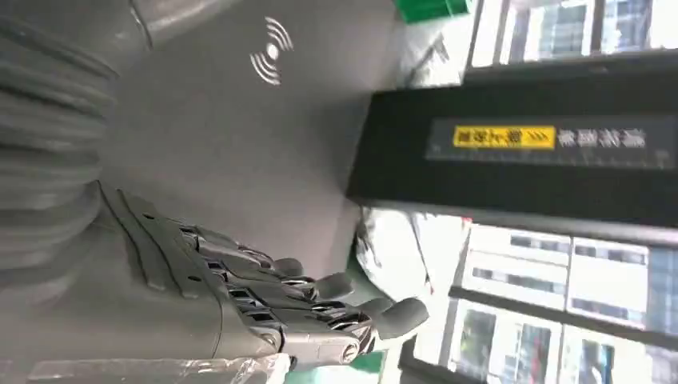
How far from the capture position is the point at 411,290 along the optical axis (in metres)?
0.51

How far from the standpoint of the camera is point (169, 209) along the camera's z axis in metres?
0.23
